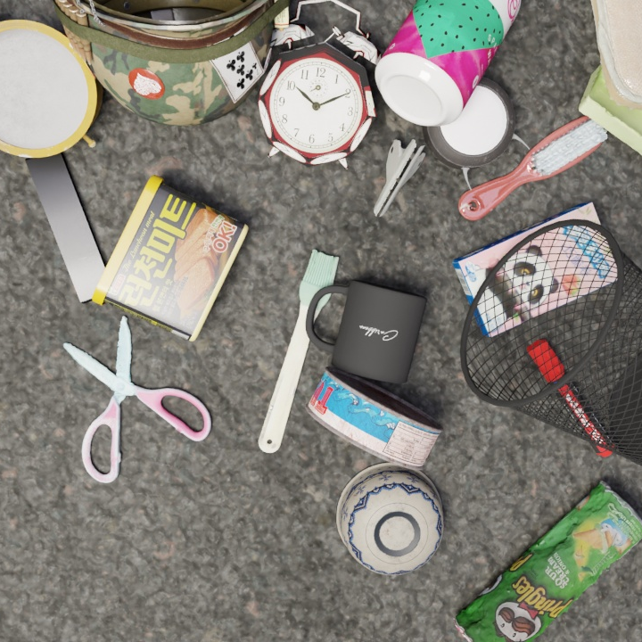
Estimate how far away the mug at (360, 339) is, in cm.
81.6
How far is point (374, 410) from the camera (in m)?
0.776
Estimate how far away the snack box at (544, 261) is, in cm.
84.8
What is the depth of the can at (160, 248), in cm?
78.7
